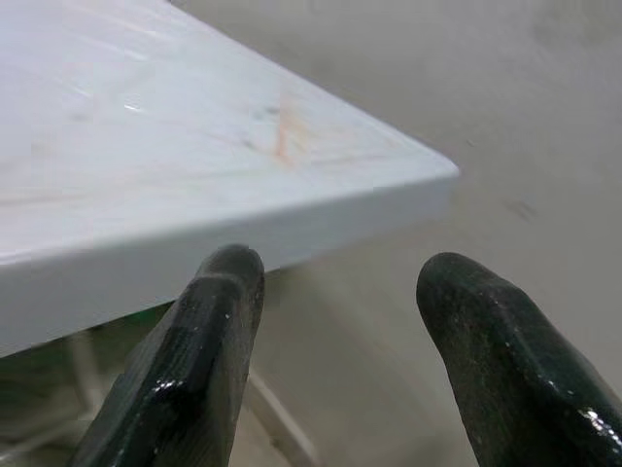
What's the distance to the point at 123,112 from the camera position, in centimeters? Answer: 25.3 centimeters
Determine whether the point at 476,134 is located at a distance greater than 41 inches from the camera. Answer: no
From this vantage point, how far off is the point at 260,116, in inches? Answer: 12.4 inches
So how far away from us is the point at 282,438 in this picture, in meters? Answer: 0.863 meters
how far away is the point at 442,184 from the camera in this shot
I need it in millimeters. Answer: 334 millimeters
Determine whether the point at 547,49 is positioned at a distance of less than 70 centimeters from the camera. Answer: yes
